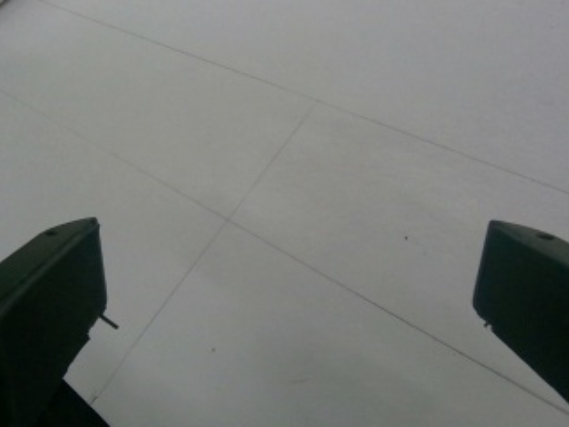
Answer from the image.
depth from camera for pixel (562, 214)
=> Approximately 18.7 cm.
Give me the range from the camera to pixel (47, 241).
=> Approximately 7.6 cm.
Seen from the camera, which is farther off, pixel (176, 363) or pixel (228, 107)?
=> Pixel (228, 107).
Along the viewing direction, how far away is pixel (345, 328)?
=> Approximately 17.4 cm.
In this photo, does pixel (203, 79) lie less than 50 cm from the point the shot was taken from? True or false?
=> True.
Looking at this photo, what's the depth of pixel (271, 164)?
=> Approximately 21.9 cm.
Please compute the straight-line distance between pixel (562, 214) and pixel (345, 328).
=> Approximately 11.3 cm.
